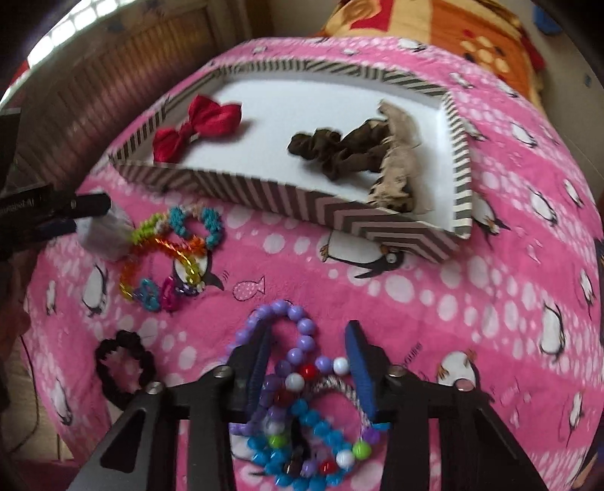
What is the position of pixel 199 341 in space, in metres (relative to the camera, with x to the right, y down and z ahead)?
(-0.064, 0.045, 0.128)

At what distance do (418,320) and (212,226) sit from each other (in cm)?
14.6

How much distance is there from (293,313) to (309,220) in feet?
0.199

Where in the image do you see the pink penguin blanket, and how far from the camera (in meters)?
(490,301), 0.121 meters

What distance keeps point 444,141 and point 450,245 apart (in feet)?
0.457

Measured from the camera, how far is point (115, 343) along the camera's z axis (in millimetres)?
120

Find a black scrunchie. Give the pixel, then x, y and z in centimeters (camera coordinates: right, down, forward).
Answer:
(124, 364), at (-13.2, 7.1, 12.4)

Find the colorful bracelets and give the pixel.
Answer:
(169, 257)

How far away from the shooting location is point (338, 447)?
0.094m

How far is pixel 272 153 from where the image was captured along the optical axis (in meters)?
0.182

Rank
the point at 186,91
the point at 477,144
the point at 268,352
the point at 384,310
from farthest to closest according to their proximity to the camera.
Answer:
1. the point at 186,91
2. the point at 477,144
3. the point at 384,310
4. the point at 268,352

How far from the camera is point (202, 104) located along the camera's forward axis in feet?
0.629

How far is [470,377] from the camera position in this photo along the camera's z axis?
10.4 cm

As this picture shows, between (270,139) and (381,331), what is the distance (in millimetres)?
183

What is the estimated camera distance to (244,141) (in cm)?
19.4

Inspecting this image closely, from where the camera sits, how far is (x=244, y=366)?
81 mm

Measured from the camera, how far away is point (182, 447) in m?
0.101

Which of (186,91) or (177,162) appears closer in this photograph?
(177,162)

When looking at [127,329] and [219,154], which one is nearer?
[127,329]

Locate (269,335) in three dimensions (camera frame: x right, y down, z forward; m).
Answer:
(-0.017, 0.033, 0.111)
